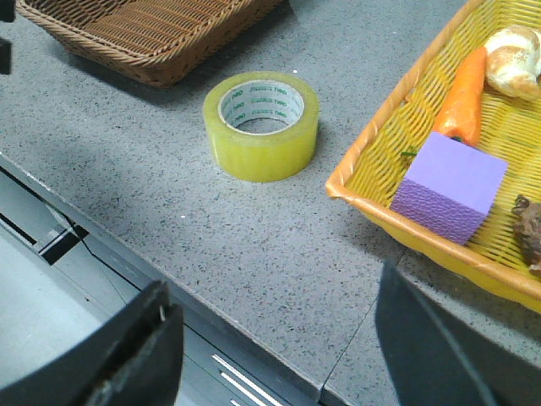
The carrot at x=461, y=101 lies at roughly 15.3 inches from the camera.
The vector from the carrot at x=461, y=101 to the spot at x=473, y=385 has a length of 14.7 inches.
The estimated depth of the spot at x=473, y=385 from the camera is 2.5 inches.
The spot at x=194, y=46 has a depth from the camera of 17.7 inches.
